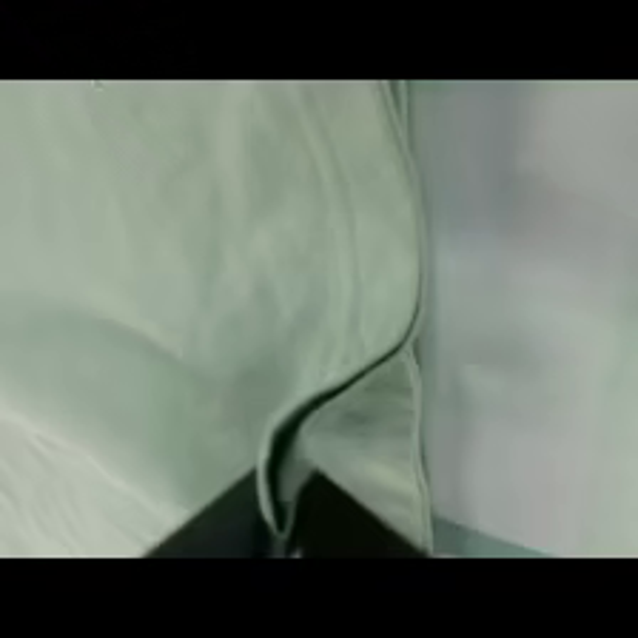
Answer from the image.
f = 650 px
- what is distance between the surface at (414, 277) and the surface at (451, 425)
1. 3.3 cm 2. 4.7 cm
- 2. 4.7 cm
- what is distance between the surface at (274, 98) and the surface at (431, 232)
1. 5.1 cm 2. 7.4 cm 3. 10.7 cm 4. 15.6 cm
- 1. 5.1 cm
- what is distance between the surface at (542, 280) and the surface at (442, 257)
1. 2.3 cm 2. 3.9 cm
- 1. 2.3 cm
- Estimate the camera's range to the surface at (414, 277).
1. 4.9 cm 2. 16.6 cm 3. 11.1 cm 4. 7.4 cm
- 2. 16.6 cm
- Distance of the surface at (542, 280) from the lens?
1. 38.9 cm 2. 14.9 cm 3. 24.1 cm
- 2. 14.9 cm
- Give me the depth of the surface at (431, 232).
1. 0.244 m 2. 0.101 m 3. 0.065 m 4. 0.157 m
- 4. 0.157 m
